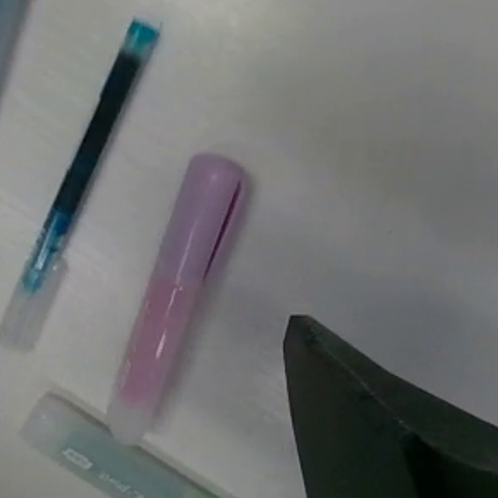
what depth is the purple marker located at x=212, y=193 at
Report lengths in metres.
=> 0.250
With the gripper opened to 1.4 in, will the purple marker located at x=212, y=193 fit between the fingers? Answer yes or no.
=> Yes.
